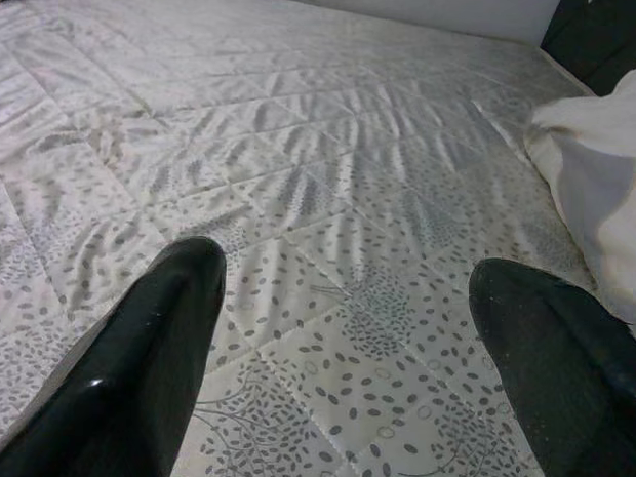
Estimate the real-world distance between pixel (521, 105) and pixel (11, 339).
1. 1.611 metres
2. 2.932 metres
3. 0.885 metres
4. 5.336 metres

3

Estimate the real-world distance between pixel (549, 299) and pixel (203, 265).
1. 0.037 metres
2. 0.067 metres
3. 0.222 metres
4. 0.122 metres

2

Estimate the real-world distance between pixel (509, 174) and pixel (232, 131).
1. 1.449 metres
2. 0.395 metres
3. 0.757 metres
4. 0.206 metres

2

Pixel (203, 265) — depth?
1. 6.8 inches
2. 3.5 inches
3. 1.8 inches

2

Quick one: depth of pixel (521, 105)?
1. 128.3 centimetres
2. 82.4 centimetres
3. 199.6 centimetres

2

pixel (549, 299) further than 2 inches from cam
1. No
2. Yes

2

